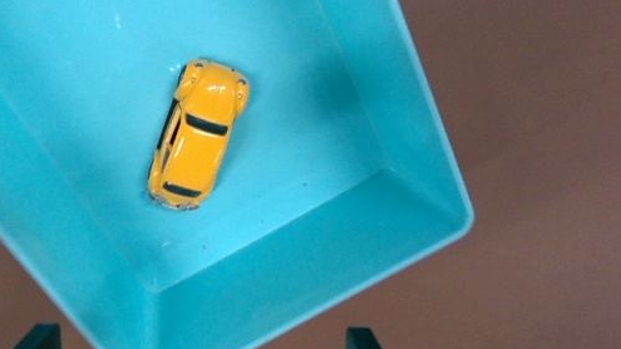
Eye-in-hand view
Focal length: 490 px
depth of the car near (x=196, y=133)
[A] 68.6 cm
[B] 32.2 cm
B
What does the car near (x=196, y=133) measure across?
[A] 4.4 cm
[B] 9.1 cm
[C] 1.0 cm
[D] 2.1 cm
A
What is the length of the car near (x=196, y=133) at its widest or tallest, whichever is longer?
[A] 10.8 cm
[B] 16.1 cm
A
